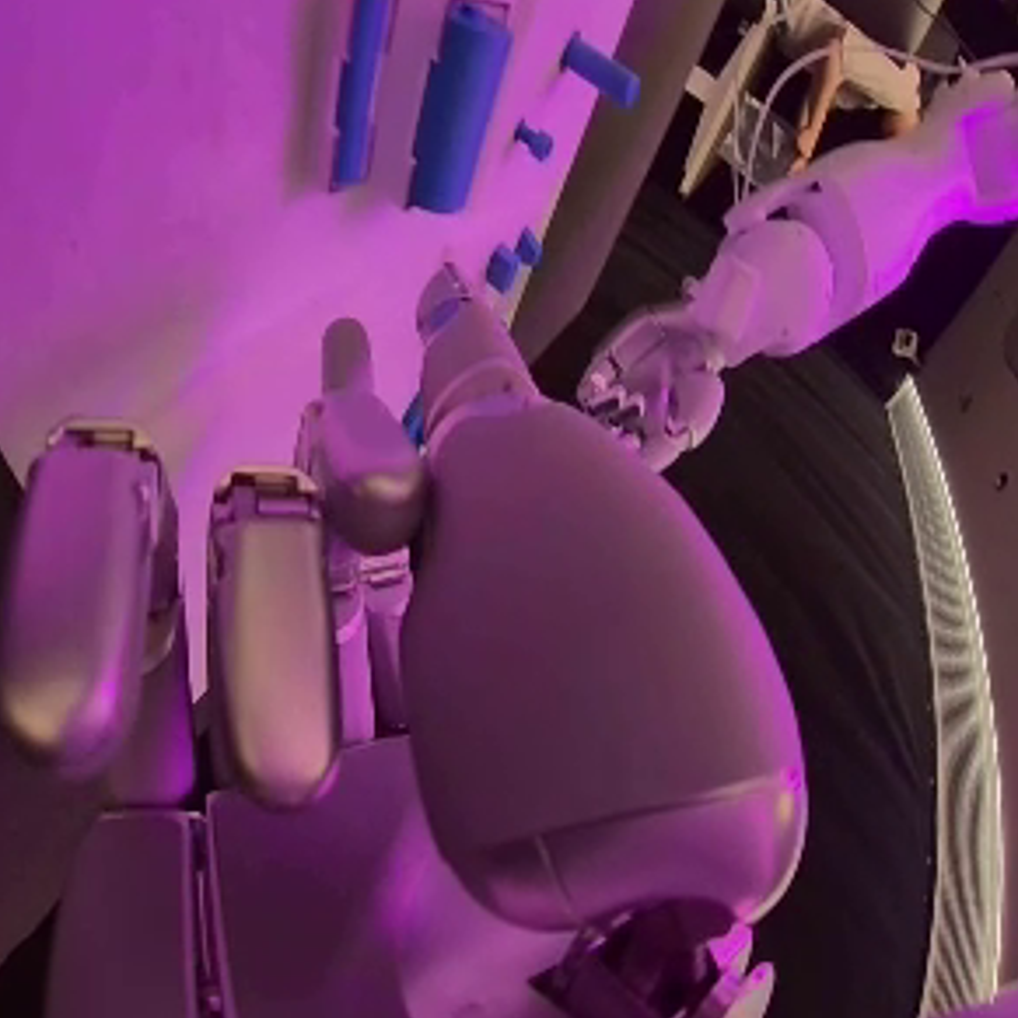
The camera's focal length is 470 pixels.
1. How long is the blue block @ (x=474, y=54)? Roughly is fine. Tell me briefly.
Somewhere around 6 centimetres.
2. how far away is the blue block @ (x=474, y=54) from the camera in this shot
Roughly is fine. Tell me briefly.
I'd say 13 centimetres.
